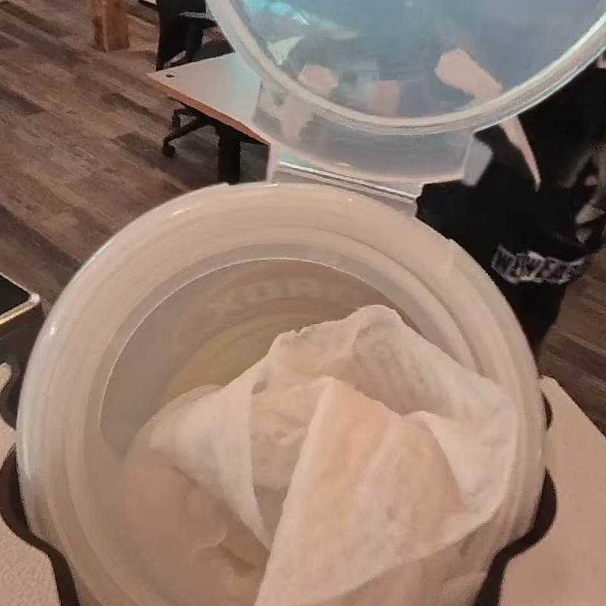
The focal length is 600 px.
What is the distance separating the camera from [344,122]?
0.111 m

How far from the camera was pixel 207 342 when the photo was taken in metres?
0.102

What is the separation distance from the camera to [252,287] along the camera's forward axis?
0.102m

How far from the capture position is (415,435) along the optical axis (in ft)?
0.280

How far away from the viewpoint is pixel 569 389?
92.78 inches

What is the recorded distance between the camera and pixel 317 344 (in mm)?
97

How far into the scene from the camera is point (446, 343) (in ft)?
0.324

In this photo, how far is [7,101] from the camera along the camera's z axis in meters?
3.789

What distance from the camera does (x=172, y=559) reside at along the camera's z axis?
89 millimetres
